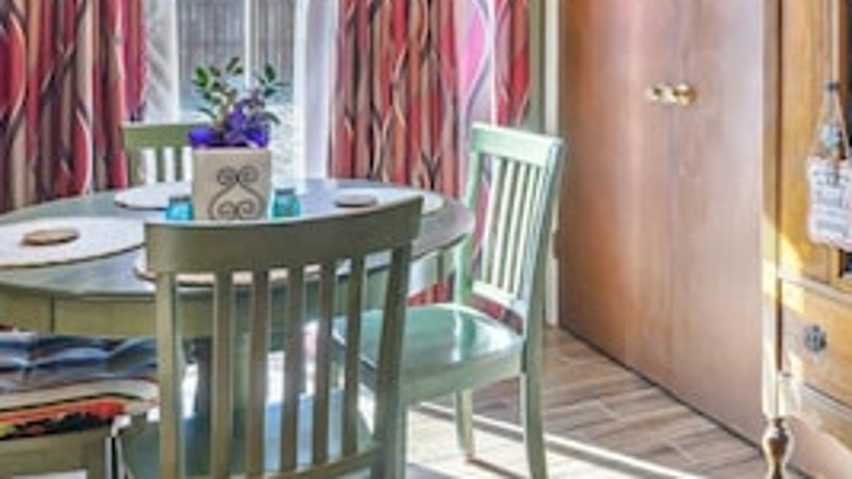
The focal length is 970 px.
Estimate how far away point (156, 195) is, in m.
2.447
